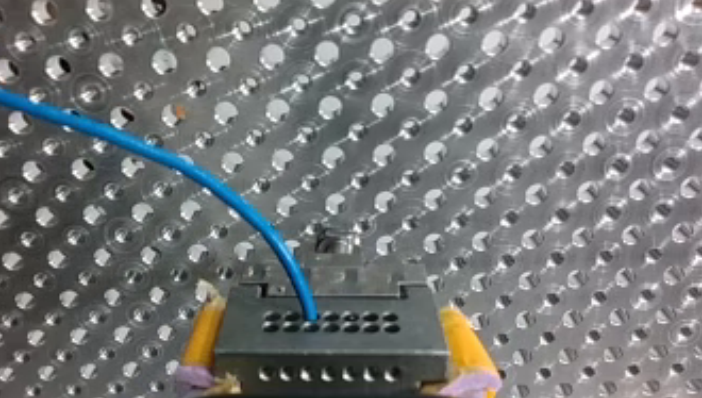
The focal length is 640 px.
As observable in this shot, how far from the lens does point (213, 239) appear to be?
0.267 metres

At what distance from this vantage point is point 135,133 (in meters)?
0.248

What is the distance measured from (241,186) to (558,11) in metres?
0.134

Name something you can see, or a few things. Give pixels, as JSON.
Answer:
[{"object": "blue cable", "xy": [84, 128]}, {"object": "connector", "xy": [330, 333]}]

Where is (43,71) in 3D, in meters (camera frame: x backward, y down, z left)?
(-0.238, -0.048, 0.115)

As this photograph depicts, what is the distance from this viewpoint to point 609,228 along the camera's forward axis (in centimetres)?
26.6

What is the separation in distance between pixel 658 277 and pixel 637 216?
3.2cm

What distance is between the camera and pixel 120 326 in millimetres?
284

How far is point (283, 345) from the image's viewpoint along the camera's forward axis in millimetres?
124

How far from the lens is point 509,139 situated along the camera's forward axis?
0.822 ft

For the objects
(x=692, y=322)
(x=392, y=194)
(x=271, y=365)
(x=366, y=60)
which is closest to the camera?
(x=271, y=365)

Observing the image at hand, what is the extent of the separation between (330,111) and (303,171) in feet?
0.087

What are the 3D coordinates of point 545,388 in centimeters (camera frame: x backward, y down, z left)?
(-29.9, 8.8, -9.0)

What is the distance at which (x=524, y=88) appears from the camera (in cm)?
24.3

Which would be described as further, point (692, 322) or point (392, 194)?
point (692, 322)

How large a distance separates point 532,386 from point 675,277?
78mm

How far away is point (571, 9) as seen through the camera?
232 millimetres

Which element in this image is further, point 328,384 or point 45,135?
point 45,135
